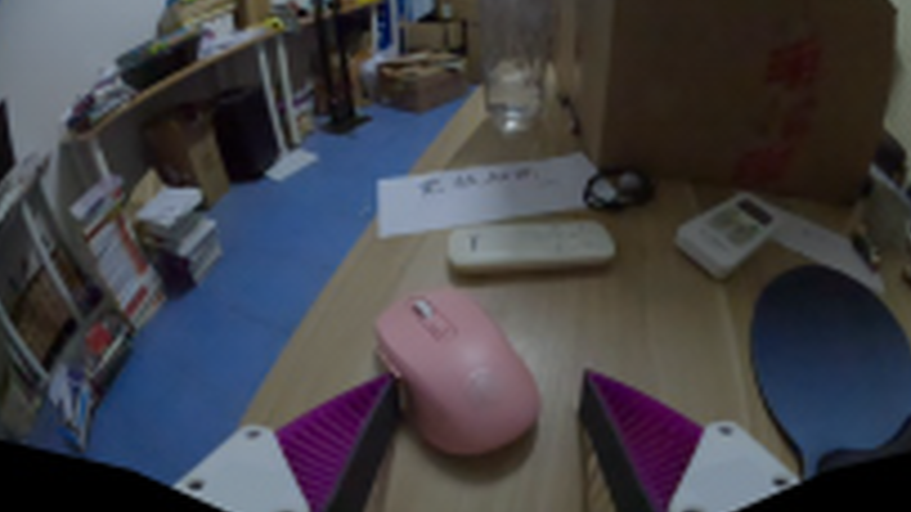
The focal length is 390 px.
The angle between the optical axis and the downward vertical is 49 degrees.
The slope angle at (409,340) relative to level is 12 degrees.
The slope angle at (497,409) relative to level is 38 degrees.
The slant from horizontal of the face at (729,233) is 2 degrees.
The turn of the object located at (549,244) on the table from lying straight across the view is 1 degree.
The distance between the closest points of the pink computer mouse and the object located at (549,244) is 0.05m.
